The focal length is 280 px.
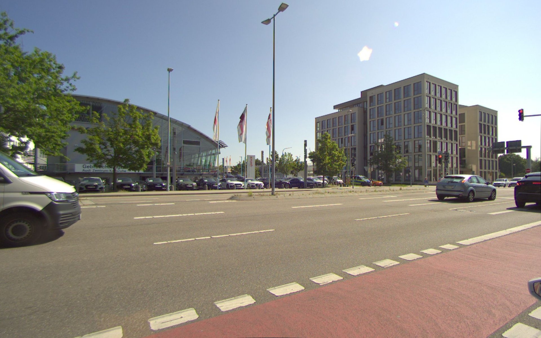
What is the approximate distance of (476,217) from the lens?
31.5 feet

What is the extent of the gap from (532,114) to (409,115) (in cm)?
5386

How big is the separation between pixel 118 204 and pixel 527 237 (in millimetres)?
13076

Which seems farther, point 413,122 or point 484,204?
point 413,122

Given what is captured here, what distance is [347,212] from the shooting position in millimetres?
10042

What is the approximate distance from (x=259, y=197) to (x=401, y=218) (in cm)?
734

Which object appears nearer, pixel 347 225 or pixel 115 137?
pixel 347 225

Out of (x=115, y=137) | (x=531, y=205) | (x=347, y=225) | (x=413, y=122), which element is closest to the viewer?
(x=347, y=225)

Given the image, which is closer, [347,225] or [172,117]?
[347,225]

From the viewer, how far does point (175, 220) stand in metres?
8.12

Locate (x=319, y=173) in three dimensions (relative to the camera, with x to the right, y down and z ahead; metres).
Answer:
(5.82, 0.26, 34.51)

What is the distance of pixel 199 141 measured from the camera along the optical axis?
149 feet

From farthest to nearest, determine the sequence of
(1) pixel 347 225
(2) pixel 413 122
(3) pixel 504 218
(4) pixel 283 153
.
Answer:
(2) pixel 413 122, (4) pixel 283 153, (3) pixel 504 218, (1) pixel 347 225

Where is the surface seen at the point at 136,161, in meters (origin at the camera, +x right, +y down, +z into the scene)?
(-11.76, -0.77, 23.94)

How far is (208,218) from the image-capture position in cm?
857

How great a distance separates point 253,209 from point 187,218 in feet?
8.65

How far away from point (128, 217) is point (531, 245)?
10.1m

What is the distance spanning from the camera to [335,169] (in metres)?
35.8

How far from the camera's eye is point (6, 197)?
5144mm

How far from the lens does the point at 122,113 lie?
2287 cm

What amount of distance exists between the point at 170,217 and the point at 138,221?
110cm

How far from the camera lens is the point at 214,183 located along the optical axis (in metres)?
29.2

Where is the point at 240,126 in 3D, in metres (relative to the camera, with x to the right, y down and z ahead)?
(-3.37, -4.56, 29.21)
